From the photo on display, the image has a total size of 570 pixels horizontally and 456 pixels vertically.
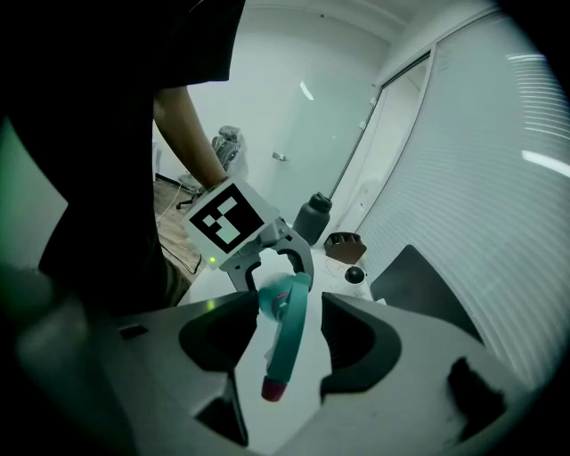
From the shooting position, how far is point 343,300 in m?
0.079

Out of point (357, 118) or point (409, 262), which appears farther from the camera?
point (357, 118)

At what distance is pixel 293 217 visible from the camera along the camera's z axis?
211.6 cm

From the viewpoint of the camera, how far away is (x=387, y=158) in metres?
1.250

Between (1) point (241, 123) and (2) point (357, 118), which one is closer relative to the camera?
(2) point (357, 118)

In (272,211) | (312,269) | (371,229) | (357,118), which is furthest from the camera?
(357,118)

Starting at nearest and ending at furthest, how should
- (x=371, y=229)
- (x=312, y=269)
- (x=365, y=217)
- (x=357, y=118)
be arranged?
(x=312, y=269)
(x=371, y=229)
(x=365, y=217)
(x=357, y=118)

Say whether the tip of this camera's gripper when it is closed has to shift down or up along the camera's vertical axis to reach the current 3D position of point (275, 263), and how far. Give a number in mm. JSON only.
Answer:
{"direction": "down", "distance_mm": 71}

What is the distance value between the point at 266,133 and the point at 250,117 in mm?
340

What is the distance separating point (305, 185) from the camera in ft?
6.087

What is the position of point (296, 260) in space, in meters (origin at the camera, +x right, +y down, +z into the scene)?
(0.015, 0.052, 0.206)

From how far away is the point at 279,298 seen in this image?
0.520 feet

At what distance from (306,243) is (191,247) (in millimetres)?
1434

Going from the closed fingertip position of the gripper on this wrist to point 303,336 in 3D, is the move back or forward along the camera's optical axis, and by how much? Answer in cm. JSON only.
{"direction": "forward", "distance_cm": 16.2}

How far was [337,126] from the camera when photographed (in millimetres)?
1397

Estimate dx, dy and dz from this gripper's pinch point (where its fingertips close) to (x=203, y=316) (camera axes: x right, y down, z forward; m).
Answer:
(-0.028, -0.015, -0.061)

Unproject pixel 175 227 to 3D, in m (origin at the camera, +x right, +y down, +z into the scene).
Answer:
(-1.311, 0.005, 1.315)

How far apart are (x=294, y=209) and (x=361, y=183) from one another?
106.2 cm

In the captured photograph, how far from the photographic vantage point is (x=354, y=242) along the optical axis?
0.546 metres

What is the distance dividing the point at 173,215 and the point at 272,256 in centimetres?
174.4

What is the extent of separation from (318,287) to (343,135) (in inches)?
71.20

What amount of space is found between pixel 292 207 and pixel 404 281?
1.798 meters

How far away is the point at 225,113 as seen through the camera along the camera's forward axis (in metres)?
1.514

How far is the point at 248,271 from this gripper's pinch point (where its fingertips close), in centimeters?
8.1

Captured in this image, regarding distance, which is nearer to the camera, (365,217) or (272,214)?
(272,214)

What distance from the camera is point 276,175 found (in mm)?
1863

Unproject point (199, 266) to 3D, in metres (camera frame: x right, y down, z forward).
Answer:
(-0.792, 0.359, 1.066)
